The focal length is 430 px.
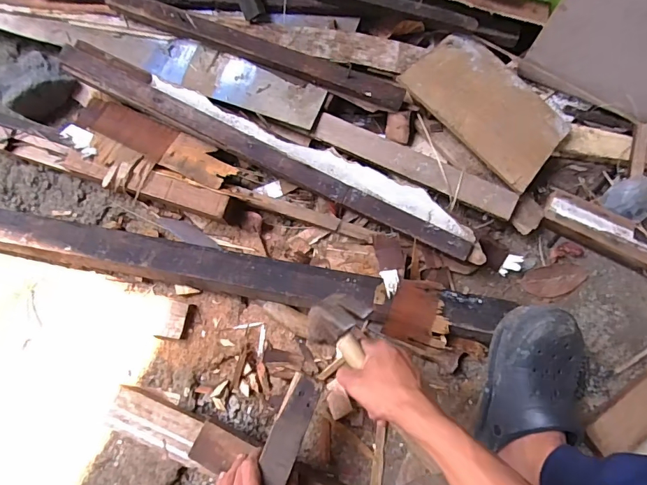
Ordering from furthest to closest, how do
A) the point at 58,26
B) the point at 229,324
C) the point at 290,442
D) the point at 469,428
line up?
the point at 58,26 → the point at 229,324 → the point at 469,428 → the point at 290,442

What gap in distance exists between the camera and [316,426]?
680 millimetres

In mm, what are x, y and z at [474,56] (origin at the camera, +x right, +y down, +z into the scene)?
(256, -314, 735)

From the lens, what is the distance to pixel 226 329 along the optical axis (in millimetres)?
709

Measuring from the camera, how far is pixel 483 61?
733 mm

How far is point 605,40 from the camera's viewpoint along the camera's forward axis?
0.697 m

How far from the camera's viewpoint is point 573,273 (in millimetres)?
722

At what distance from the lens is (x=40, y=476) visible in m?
0.686

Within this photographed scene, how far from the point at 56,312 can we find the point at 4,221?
0.575 ft

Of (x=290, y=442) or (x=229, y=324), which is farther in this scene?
(x=229, y=324)

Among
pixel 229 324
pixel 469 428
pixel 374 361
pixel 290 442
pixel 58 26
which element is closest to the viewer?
pixel 374 361

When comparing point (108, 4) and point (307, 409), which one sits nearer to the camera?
point (307, 409)

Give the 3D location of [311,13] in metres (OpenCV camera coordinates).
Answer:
(-0.020, -0.407, 0.771)

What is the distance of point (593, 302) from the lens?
2.336 feet

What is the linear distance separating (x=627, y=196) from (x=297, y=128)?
55.1 cm

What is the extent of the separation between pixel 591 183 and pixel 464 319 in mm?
353

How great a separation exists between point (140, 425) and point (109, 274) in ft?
0.829

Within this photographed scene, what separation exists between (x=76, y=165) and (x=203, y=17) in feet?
1.099

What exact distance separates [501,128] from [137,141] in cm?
60.4

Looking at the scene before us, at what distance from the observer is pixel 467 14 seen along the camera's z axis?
0.738 m

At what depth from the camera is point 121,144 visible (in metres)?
0.730

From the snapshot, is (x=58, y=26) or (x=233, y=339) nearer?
(x=233, y=339)

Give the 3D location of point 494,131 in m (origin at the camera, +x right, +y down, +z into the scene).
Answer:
(0.276, -0.180, 0.700)
